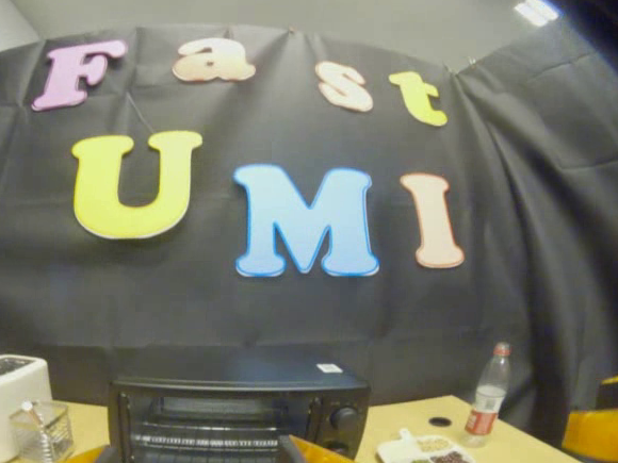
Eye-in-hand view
(1) What distance is the point at [353, 451] from the camera at in cm? Use a full sentence.
Solution: The photo places the point at [353, 451] at a depth of 38.9 cm.
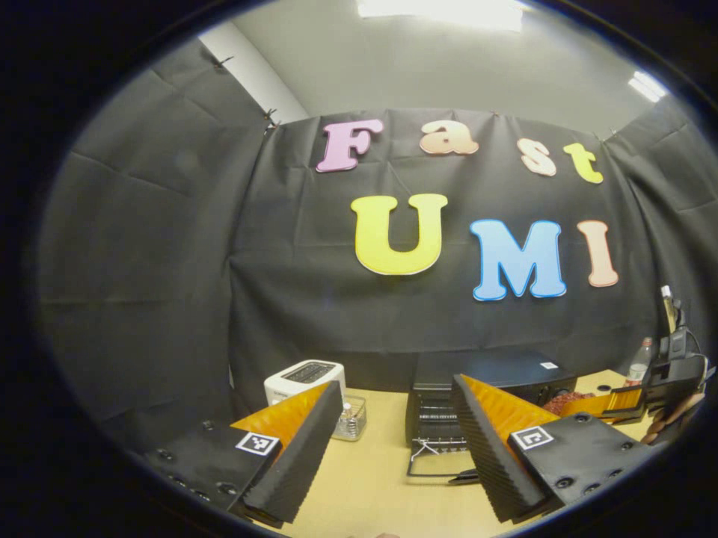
(2) What distance is the point at [443, 321] from the camera at in cm? Use a full sentence.
Solution: The photo places the point at [443, 321] at a depth of 72.8 cm.
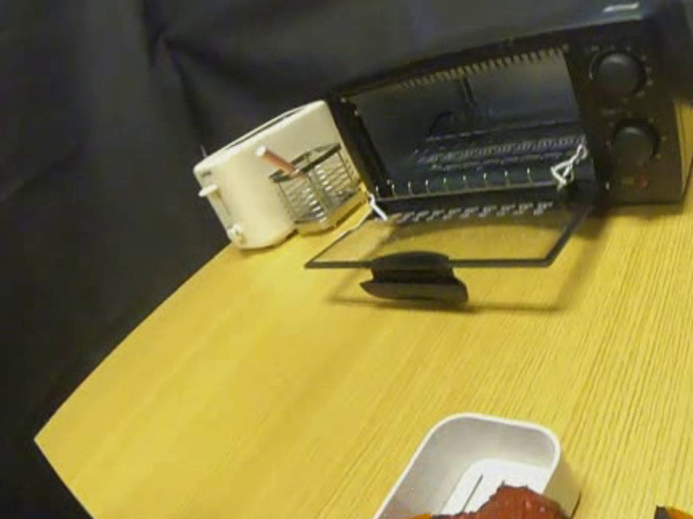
(3) What distance is the point at [412, 219] from the camera at in cm? Use a full sentence.
Solution: The photo places the point at [412, 219] at a depth of 51.5 cm.
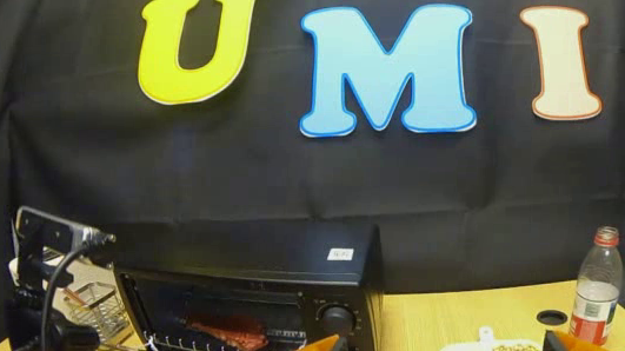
(4) What distance is the point at [450, 6] from the camera at in cm? Use a full sentence.
Solution: The photo places the point at [450, 6] at a depth of 67.0 cm.
